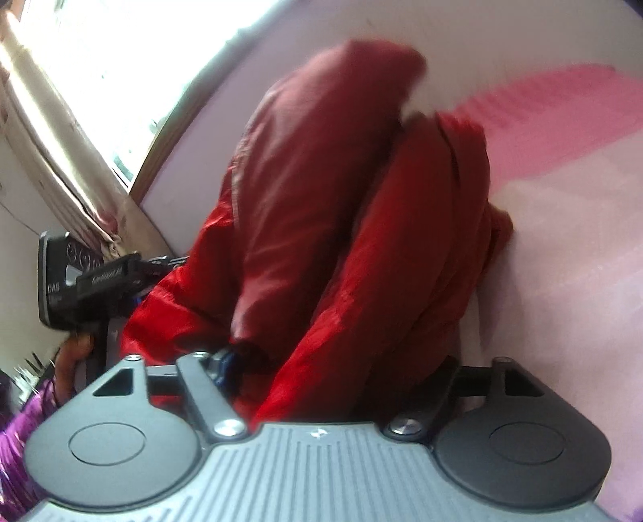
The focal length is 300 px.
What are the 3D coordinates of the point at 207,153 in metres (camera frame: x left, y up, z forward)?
(0.274, 0.293, 0.695)

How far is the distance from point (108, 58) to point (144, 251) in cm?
78.5

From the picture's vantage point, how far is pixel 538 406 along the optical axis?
5.4 centimetres

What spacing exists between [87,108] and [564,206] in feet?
4.83

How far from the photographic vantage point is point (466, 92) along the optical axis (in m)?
0.36

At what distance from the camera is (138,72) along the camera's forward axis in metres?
0.71

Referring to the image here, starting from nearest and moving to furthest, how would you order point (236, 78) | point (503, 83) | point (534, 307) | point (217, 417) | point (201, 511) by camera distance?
point (201, 511) < point (217, 417) < point (534, 307) < point (503, 83) < point (236, 78)

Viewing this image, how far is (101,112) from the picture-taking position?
3.010 feet

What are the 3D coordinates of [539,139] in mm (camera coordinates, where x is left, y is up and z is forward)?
(-215, 126, 216)

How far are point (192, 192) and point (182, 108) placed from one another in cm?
26.6

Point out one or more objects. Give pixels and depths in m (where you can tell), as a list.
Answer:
- jacket (322, 200)
- curtain (60, 160)
- bed cover (563, 261): 0.136 m

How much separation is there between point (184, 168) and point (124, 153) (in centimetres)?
56.6

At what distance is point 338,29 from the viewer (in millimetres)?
370

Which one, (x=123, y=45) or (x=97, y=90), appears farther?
(x=97, y=90)

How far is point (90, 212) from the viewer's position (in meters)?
0.94

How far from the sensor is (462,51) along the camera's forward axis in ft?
1.03

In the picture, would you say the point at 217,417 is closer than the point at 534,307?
Yes

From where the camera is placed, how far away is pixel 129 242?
1.04 meters
